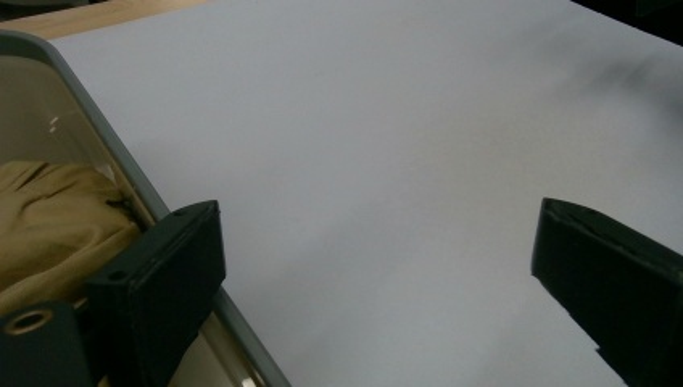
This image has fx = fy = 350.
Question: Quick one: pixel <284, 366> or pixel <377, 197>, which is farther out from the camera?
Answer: pixel <377, 197>

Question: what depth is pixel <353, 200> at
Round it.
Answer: about 24 centimeters

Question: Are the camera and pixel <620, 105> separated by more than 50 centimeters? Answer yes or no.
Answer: no

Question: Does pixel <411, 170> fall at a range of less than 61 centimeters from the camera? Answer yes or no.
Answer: yes

